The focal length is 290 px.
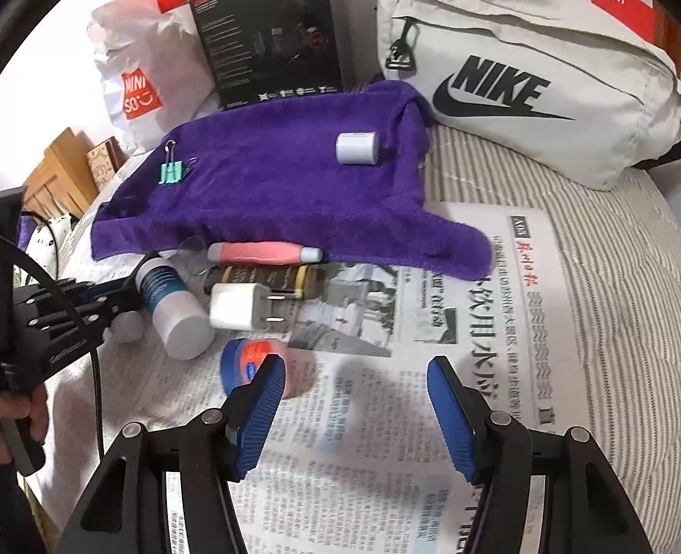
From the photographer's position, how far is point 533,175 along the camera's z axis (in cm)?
22.2

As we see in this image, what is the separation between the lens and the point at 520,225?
0.583ft

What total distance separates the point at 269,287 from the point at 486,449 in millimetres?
149

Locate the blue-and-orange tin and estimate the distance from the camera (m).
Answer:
[245,359], 0.140 m

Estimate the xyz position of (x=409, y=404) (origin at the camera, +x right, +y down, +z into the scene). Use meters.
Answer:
(0.034, 0.064, 0.132)

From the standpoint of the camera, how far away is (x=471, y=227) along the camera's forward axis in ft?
0.514

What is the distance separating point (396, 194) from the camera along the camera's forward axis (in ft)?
0.564

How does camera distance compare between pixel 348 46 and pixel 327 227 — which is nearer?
pixel 327 227

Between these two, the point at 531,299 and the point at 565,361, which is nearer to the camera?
the point at 565,361

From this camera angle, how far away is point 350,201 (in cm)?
21.8

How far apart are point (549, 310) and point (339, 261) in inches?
5.56

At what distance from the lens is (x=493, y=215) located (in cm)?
18.9

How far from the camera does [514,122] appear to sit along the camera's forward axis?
212 millimetres

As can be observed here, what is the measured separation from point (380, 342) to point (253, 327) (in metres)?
0.071

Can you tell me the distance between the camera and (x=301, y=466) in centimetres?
11.9

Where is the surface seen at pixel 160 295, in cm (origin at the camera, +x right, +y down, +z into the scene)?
(-11.5, 1.1, 15.8)

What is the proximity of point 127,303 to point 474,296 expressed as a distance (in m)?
0.241

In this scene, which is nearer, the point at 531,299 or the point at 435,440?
the point at 435,440
